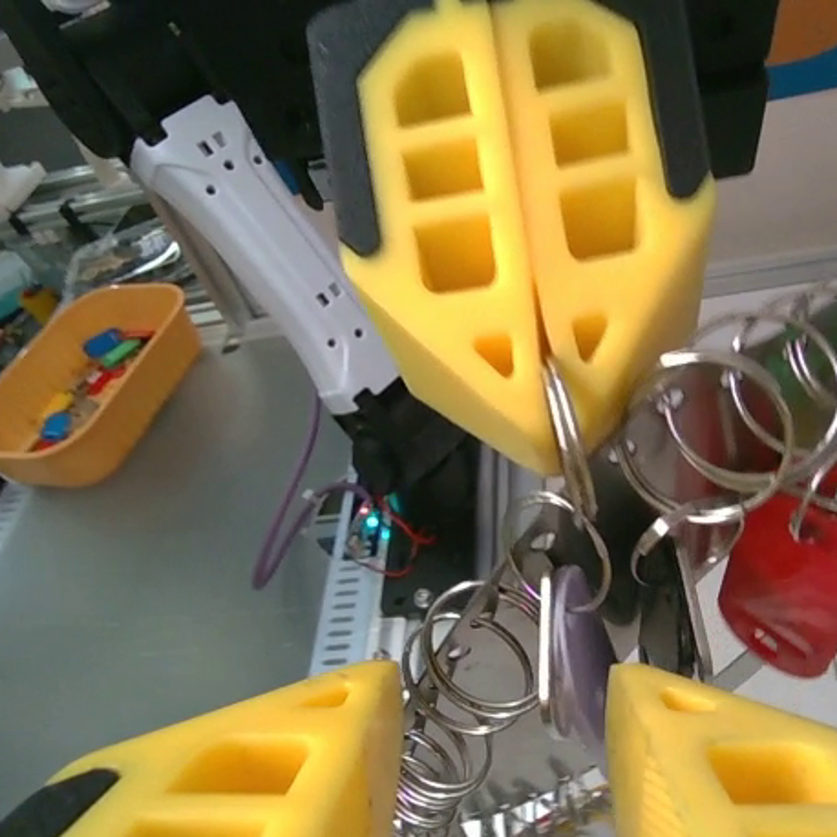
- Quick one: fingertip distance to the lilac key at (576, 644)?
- 0.6 in, roughly.
